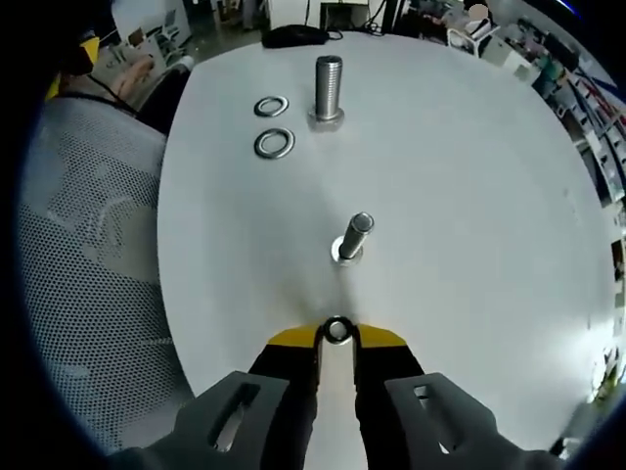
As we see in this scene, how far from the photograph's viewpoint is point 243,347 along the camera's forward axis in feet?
0.383

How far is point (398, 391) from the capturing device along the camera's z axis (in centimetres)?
5.2

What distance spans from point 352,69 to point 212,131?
0.626 ft

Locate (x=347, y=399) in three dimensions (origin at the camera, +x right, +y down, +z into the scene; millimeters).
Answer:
(14, 112, 109)

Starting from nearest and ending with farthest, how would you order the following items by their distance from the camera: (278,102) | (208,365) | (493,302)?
(208,365) < (493,302) < (278,102)

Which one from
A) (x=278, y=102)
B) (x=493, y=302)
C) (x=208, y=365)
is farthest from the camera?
(x=278, y=102)

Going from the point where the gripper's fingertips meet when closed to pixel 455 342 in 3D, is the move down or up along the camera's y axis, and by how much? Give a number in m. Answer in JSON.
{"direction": "down", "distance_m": 0.026}

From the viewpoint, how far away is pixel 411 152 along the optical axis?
165mm

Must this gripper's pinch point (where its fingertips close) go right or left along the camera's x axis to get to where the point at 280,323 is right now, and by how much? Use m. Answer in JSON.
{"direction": "left", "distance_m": 0.042}

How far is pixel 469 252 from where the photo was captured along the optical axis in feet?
0.464

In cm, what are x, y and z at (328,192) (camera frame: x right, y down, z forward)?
(0.0, -3.2, 14.9)

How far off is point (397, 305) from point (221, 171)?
0.563 ft

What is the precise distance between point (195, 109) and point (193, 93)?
0.173ft

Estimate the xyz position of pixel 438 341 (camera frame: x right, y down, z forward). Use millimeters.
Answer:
(81, 77, 122)

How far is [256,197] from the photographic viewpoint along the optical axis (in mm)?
147

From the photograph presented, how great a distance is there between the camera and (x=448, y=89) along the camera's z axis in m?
0.210

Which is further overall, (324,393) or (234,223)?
(234,223)

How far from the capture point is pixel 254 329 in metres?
0.121

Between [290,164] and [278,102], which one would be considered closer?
[290,164]

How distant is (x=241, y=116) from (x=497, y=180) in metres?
0.283

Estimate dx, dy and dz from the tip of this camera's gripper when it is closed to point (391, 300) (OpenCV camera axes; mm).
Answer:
(31, -13, 2)

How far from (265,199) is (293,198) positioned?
0.070 feet

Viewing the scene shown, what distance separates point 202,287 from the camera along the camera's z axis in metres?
0.126

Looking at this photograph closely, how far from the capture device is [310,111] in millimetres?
175

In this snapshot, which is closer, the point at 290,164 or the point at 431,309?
the point at 431,309

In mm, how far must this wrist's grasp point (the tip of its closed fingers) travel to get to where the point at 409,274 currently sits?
54

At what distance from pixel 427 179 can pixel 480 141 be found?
0.123 meters
